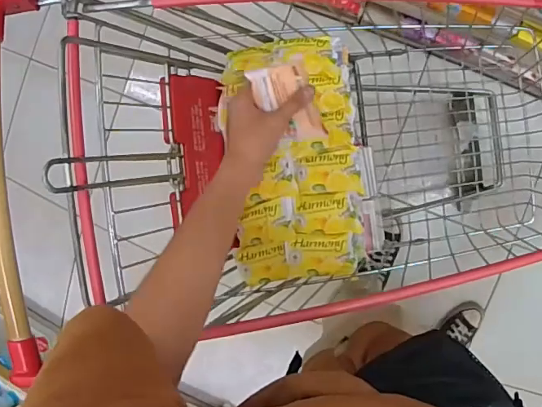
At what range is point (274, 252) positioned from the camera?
701 mm

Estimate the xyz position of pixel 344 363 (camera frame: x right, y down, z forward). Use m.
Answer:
(0.072, 0.165, 0.493)

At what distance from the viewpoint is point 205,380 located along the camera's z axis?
134.1 centimetres

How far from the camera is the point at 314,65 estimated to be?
64.7cm

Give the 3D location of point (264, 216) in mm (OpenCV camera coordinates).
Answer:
(-9, 18, 702)

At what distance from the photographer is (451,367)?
40.1 centimetres

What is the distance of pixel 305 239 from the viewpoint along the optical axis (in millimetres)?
688

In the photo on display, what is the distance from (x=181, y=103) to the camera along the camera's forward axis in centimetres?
64.2

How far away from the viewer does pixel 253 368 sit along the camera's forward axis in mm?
1415

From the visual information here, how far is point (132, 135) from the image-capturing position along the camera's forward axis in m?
1.27

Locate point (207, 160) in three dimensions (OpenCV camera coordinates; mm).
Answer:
(-86, -57, 678)

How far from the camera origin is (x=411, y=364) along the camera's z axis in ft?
1.35
